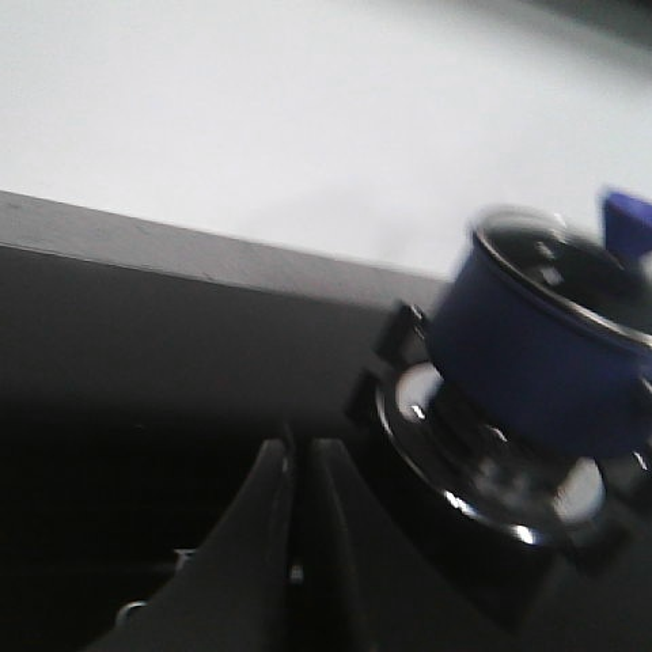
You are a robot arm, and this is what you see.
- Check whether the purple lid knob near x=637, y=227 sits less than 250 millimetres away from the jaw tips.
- nope
